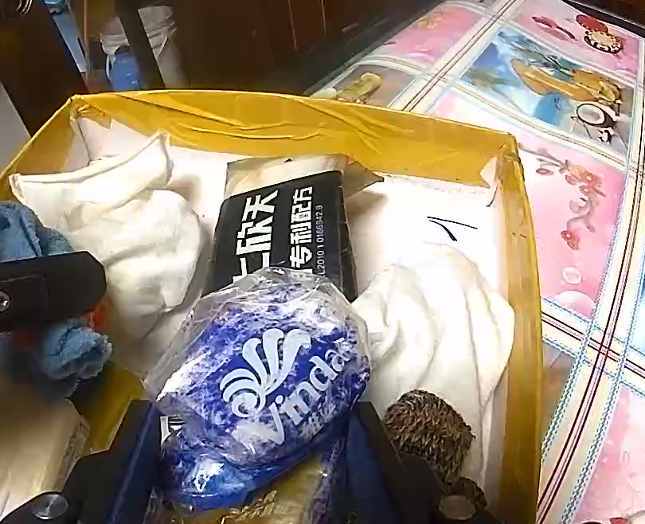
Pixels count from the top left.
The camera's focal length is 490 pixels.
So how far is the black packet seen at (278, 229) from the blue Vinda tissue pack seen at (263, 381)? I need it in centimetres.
Around 7.2 cm.

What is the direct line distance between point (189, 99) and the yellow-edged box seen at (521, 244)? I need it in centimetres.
My estimate is 16.9 cm.

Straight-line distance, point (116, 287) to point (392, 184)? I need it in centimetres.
Around 13.6 cm.

